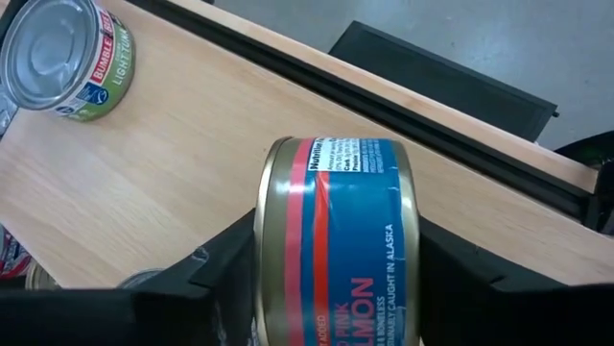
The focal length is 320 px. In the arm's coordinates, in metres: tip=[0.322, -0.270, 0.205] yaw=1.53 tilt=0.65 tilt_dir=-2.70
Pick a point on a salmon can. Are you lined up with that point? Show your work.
Salmon can: pixel (336, 241)
Where the gripper would land if it went straight down: (340, 227)
Offset right in the image ≈ 0.005 m
Offset up in the image ≈ -0.004 m
Image right, in the arm's axes = (cos(yaw), sin(yaw)) = (cos(1.53), sin(1.53)) = (0.041, 0.999)
Image up, in the arm's axes = (-sin(yaw), cos(yaw)) = (-0.999, 0.041)
Move = offset right × image right + offset up × image up = 0.005 × (0.041, 0.999) + (-0.004) × (-0.999, 0.041) = (0.004, 0.005) m
Goal = tip + move = (0.322, -0.270) + (0.004, 0.005) = (0.326, -0.265) m
Distance to move = √(0.004² + 0.005²) = 0.006 m
Lined up (within 0.02 m)? 0.006 < 0.02, so yes
